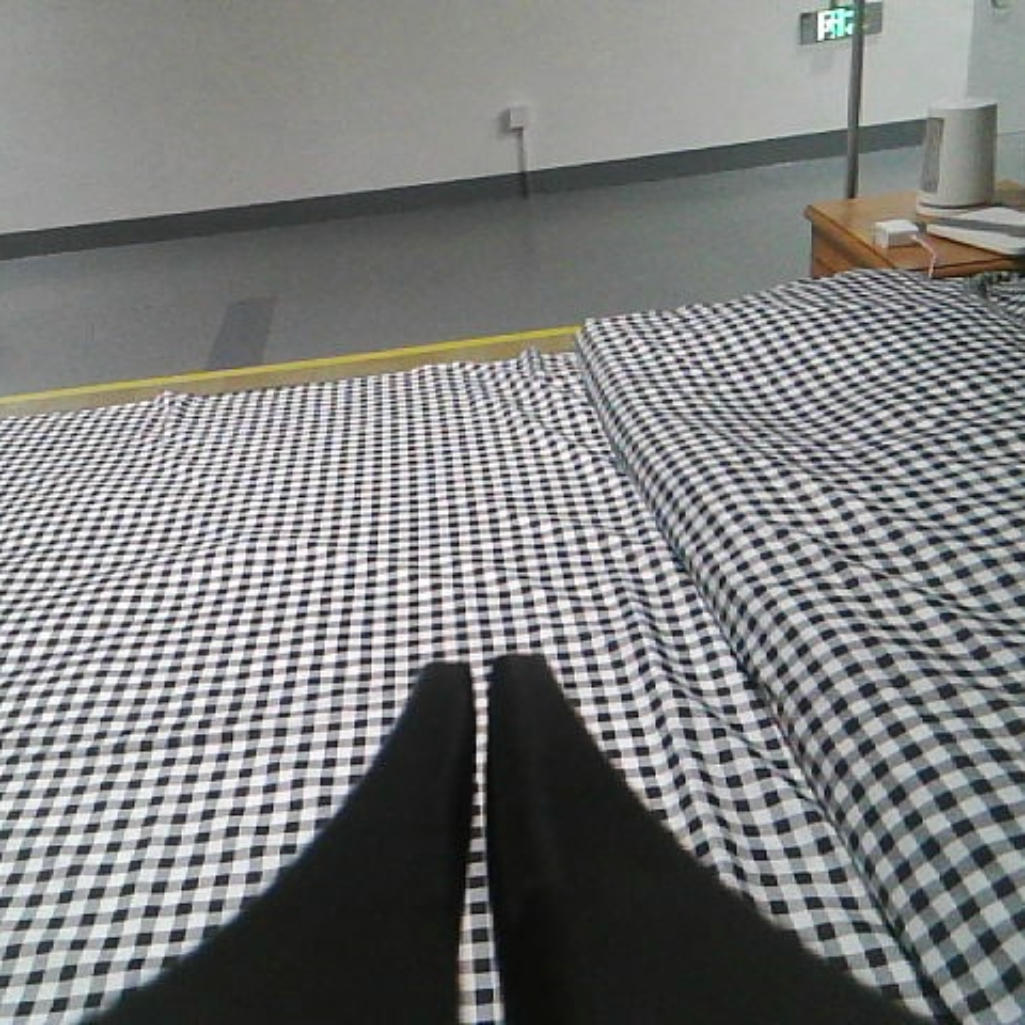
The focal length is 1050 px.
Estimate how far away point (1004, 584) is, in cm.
75.8
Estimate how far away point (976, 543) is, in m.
0.805
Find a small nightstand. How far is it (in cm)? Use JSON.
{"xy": [840, 223], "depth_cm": 194.6}
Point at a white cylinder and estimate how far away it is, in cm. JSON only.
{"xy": [959, 139], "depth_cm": 184.0}
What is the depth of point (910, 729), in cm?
63.9
